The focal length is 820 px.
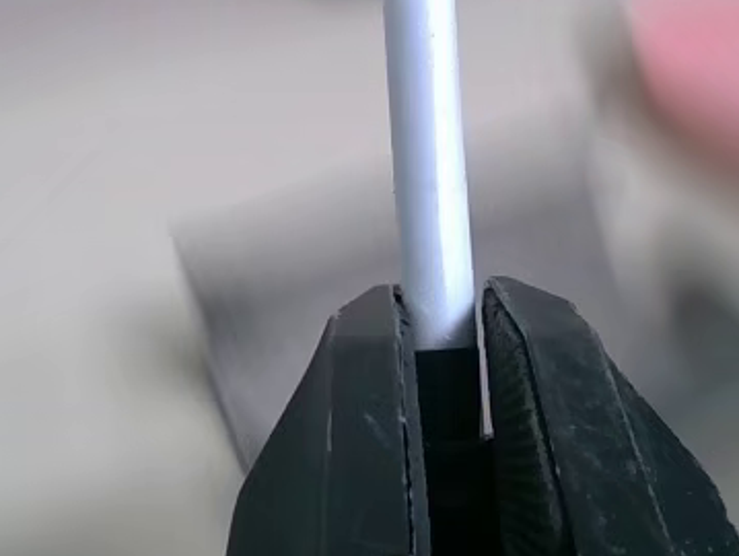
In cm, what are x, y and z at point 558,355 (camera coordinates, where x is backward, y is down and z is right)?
(-7.6, 0.7, 1.8)

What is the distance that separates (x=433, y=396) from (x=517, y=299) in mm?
14

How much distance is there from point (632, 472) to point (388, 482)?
19mm

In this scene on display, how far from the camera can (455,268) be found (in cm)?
9.5

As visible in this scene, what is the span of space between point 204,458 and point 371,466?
18.4 centimetres

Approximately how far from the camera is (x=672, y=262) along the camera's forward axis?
0.976 ft

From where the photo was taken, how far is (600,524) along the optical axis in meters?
0.061

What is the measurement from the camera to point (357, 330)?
0.084 metres

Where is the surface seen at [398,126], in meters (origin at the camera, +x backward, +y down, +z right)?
(-0.098, -0.018, 0.003)

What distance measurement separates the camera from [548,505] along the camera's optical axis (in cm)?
6.3

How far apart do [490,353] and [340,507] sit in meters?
0.028

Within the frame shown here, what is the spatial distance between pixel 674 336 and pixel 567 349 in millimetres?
210

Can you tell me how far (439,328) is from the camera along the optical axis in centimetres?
9.3

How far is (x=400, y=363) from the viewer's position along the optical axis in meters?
0.078

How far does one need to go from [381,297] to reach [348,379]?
2.0 centimetres

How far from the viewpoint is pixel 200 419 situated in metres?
0.248

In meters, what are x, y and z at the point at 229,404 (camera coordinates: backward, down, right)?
(-0.252, 0.039, -0.043)

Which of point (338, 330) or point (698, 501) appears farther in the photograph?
point (338, 330)

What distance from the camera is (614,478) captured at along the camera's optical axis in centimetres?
6.4
